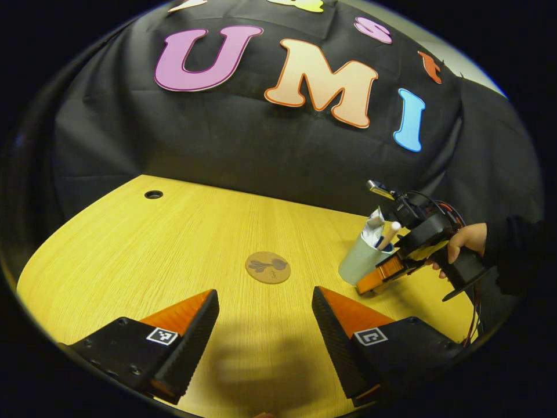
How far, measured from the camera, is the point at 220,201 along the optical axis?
509mm

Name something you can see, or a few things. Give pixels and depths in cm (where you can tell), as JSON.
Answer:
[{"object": "brush handle", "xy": [390, 233]}, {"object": "round brown coaster", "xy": [268, 267], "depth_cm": 32.6}, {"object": "pale cup", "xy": [360, 260], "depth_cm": 32.2}]

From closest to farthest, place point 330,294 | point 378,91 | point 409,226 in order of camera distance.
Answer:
point 330,294, point 409,226, point 378,91

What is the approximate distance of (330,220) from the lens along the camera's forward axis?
2.016 ft

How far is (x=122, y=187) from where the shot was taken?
1.296 feet

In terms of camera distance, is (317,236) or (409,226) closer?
(409,226)

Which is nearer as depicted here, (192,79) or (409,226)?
(409,226)

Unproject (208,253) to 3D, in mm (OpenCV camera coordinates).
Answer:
(-127, 93, 310)

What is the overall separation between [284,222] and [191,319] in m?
0.433

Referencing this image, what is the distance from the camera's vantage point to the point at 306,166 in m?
0.590

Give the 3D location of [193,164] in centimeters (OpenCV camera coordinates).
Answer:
(-26.5, -16.0, 52.5)

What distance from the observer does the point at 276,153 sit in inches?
21.69

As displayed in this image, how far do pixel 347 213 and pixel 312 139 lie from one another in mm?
369

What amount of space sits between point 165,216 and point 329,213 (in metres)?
0.541

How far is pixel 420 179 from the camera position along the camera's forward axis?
0.681 metres

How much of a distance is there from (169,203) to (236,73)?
449mm

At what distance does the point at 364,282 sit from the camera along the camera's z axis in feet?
0.995

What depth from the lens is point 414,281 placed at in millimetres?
387
